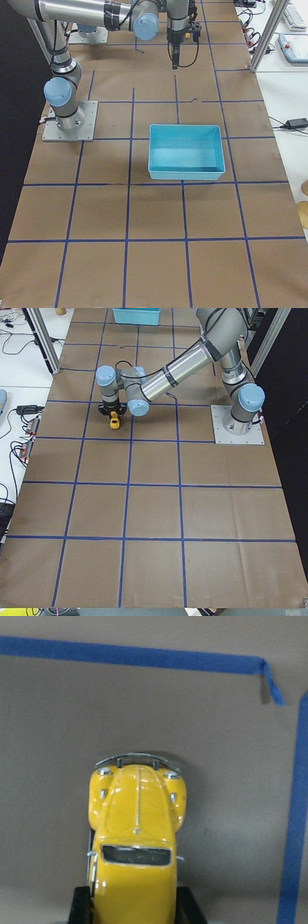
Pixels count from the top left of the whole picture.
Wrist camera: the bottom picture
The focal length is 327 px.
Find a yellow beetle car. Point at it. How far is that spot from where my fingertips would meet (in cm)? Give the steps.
Where the fingertips would meet: at (135, 904), depth ≈ 16.0 cm
Yellow beetle car: at (136, 857), depth ≈ 14.0 cm
Ahead = object depth - fingertip depth = 14.0 - 16.0 = -2.0 cm
Right of the fingertips ≈ -0.1 cm
Down from the fingertips ≈ -2.8 cm
Total distance = √(ahead² + right² + down²) = √((-2.0)² + (-0.1)² + (-2.8)²) = 3.4 cm
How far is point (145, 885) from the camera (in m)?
0.136
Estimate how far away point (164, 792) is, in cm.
15.2
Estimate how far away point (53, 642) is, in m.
0.179
